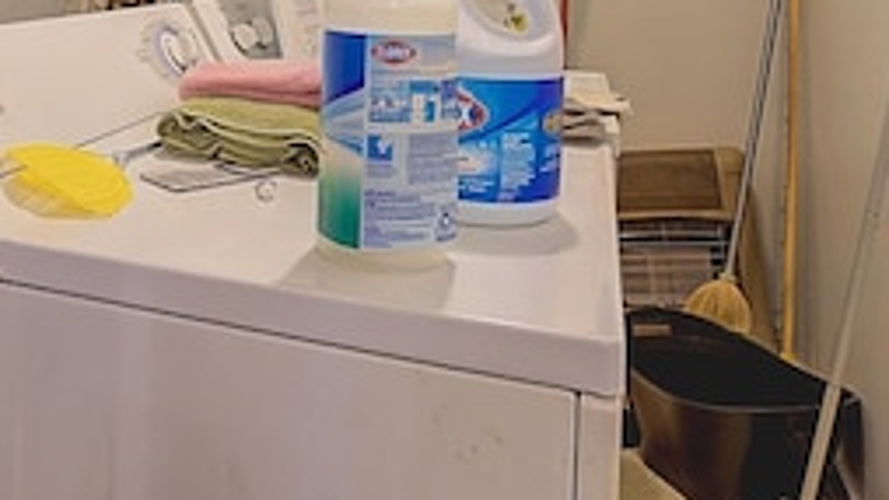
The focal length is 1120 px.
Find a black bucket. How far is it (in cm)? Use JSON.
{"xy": [726, 414], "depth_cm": 193.1}
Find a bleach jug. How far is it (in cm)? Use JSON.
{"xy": [498, 75], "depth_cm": 99.3}
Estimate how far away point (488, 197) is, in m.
1.00
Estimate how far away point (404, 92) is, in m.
0.85
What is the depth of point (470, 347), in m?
0.80
